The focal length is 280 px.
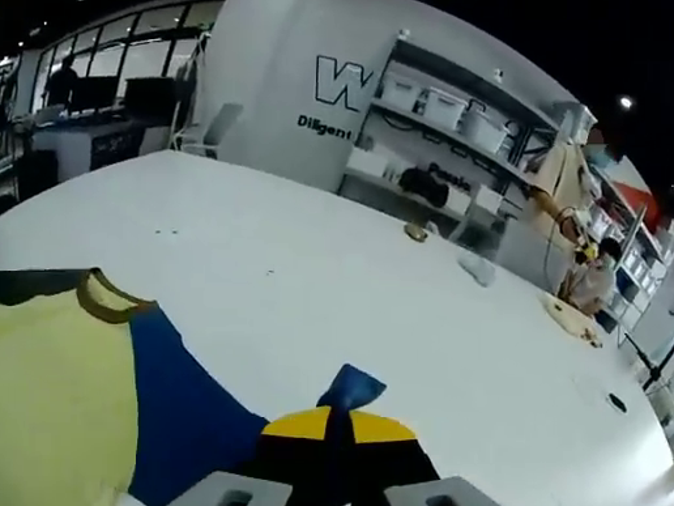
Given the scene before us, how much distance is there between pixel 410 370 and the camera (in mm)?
338

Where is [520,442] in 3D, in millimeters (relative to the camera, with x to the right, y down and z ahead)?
(268, 260, 258)

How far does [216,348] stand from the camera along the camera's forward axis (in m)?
0.270

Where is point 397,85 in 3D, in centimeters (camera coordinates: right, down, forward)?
(43.1, -121.2, 168.4)

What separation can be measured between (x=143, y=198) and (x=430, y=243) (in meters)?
0.824

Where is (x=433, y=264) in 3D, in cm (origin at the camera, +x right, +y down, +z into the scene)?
(25.7, 2.8, 70.7)

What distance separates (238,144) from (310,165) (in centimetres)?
76.4

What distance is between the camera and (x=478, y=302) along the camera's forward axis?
60.4cm

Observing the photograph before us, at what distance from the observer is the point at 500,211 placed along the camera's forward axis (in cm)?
209.2

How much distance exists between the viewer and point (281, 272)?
1.445ft

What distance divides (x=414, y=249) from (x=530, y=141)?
8.191 ft

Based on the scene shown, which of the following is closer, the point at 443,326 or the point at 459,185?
the point at 443,326

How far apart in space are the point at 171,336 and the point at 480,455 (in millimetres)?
389

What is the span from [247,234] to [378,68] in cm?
235.2

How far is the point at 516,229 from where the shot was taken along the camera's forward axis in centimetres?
98.2

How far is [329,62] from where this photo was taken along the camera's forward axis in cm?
209.6

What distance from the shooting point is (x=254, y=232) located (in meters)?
0.534

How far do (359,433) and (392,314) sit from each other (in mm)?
370

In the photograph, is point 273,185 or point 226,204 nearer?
point 226,204

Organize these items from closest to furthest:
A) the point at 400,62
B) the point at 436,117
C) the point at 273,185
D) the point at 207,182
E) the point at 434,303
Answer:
the point at 434,303 < the point at 207,182 < the point at 273,185 < the point at 436,117 < the point at 400,62

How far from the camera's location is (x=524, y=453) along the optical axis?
0.241 metres

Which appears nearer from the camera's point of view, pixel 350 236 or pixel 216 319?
pixel 216 319

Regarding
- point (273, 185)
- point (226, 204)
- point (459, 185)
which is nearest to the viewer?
point (226, 204)
